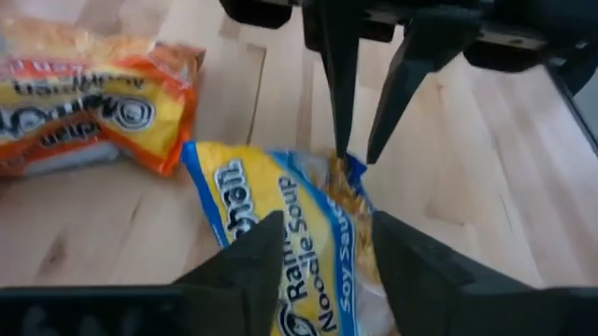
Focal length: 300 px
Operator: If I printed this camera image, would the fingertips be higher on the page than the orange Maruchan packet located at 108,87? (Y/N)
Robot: N
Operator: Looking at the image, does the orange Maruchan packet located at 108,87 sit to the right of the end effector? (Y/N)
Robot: N
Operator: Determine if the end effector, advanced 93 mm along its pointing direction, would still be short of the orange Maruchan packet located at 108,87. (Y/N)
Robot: N
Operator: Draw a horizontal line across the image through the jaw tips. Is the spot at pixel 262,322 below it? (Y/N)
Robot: Y
